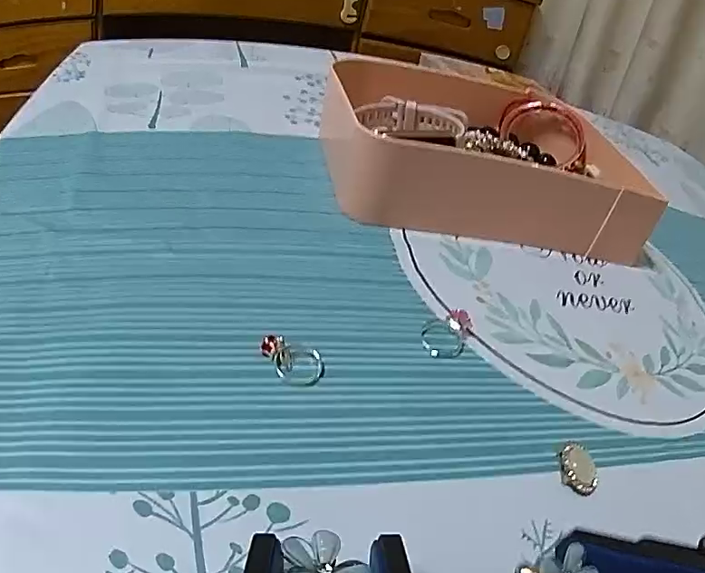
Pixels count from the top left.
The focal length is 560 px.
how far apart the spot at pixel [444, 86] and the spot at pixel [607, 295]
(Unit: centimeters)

Roughly 17.2 centimetres.

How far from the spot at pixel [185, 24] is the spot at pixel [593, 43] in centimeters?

It comes to 76.3 centimetres.

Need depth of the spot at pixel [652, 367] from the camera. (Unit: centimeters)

Approximately 23.9 centimetres.

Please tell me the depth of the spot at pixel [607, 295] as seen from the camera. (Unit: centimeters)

Somewhere near 27.5 centimetres.

